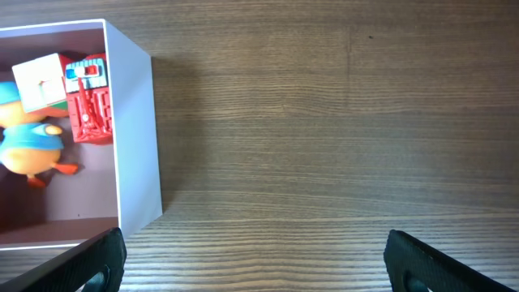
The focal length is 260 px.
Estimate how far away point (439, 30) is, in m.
0.304
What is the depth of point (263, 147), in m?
0.307
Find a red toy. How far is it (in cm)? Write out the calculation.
Location: (85, 73)
Endpoints: (84, 60), (92, 143)
Apparent size = sqrt((92 - 84)**2 + (143 - 60)**2) = 83 px
Actual size ~ 7.9 cm
Depth = focal length * actual size / apparent size = 260 * 7.9 / 83 = 24.7 cm
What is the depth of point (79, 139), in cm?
24.5
